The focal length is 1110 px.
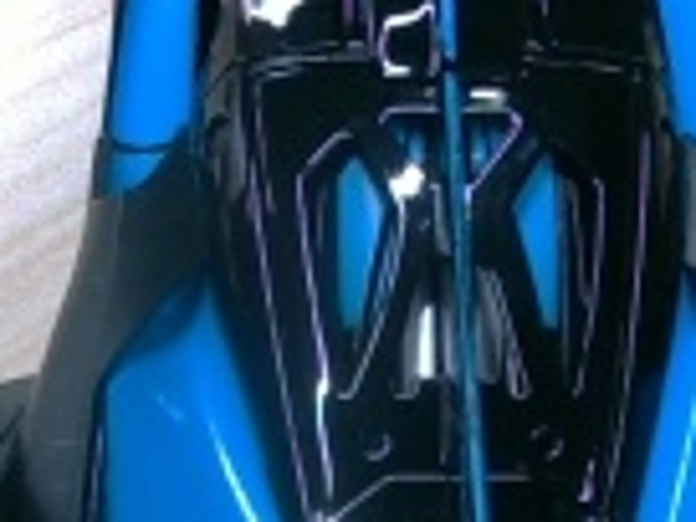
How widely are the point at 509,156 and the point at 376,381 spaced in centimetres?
2.0

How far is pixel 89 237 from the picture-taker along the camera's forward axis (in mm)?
86

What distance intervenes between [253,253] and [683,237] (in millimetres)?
31

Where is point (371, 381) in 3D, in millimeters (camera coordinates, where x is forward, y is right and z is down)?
(73, 1, 8)

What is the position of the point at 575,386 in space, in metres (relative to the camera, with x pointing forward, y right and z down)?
(0.074, 0.015, 0.008)

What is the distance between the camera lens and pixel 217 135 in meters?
0.086

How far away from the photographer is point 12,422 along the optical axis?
8.0 centimetres

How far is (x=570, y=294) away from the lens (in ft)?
0.253

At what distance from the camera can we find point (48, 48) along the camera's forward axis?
146 mm

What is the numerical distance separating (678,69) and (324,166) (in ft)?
0.134

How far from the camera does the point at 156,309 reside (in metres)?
0.078

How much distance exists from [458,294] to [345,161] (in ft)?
0.044

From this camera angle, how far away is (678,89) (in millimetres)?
103

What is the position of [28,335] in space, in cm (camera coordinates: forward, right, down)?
(12.0, -3.5, 0.8)

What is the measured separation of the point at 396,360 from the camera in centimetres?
7.4

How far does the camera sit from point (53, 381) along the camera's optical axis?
76mm
